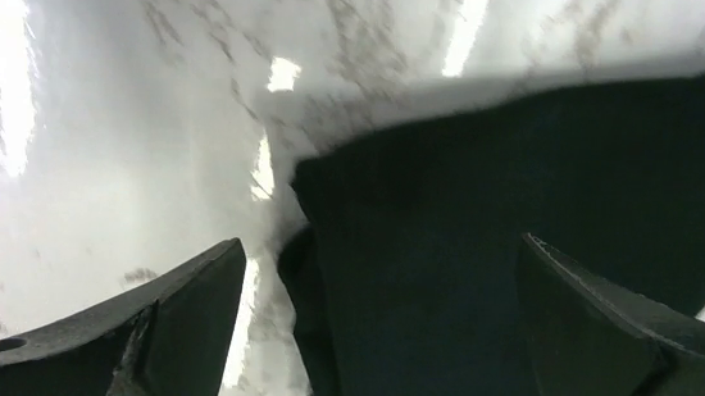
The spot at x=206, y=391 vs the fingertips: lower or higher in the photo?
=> lower
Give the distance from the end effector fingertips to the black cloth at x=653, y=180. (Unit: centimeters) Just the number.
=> 17.5
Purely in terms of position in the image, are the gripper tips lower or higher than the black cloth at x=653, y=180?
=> lower
